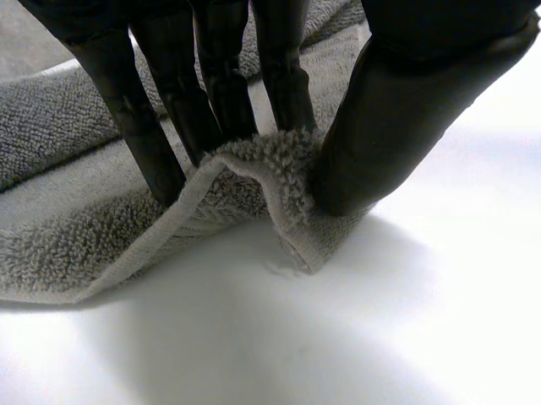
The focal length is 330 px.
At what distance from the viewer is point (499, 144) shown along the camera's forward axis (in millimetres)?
263

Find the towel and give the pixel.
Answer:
(76, 245)

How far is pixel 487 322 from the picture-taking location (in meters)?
0.18

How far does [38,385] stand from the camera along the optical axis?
0.538ft

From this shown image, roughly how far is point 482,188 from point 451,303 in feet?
0.32

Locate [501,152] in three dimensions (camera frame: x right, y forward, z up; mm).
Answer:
(181, 258, 42)

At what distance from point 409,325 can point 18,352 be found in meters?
0.21

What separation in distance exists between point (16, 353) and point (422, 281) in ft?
0.75

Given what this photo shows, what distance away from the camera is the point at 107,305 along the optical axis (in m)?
0.19

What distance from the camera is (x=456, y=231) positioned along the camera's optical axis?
0.718 ft

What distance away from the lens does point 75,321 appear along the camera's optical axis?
181mm

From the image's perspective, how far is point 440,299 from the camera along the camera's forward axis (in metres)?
0.19

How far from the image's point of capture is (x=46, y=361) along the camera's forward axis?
0.17 metres

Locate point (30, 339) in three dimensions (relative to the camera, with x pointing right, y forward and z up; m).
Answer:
(-0.131, 0.179, -0.073)

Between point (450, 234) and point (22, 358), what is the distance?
0.26 meters
